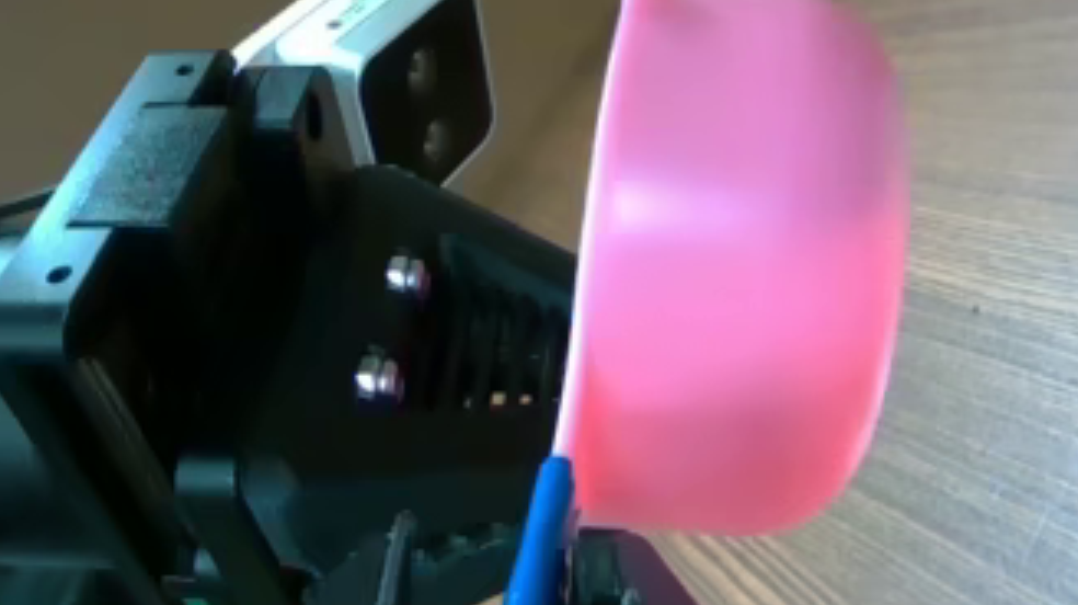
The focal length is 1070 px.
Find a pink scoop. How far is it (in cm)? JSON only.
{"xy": [737, 287], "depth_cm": 11.1}
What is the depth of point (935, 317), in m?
0.421
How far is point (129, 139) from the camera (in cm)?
15.6
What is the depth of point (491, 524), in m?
0.155
